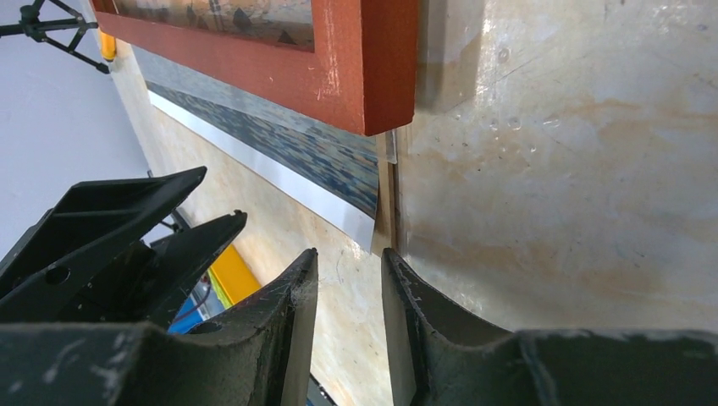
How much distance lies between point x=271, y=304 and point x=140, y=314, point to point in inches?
Around 6.2 in
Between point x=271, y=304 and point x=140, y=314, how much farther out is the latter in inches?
Around 4.5 in
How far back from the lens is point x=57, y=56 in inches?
Around 26.7 in
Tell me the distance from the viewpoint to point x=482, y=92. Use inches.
Around 3.7 in
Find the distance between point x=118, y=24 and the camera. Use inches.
Around 11.7 in
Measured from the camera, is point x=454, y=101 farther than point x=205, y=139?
No
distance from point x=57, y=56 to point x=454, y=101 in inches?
Around 34.1 in
